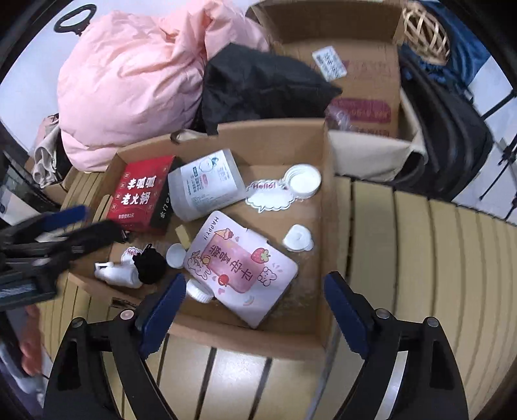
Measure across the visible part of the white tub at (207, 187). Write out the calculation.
Actual size ≈ 8.1 cm
Opposite edges: (170, 200), (239, 172)
Apparent size = √((239 − 170)² + (200 − 172)²) = 74 px
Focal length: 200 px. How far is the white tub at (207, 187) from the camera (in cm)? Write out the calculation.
Distance from the camera = focal length × actual size ÷ apparent size = 200 × 8.1 ÷ 74 = 21.9 cm
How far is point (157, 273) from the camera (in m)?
0.20
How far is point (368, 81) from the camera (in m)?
0.23
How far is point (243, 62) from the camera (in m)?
0.18
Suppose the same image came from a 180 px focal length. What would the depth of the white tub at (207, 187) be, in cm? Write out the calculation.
Distance from the camera = focal length × actual size ÷ apparent size = 180 × 8.1 ÷ 74 = 19.7 cm
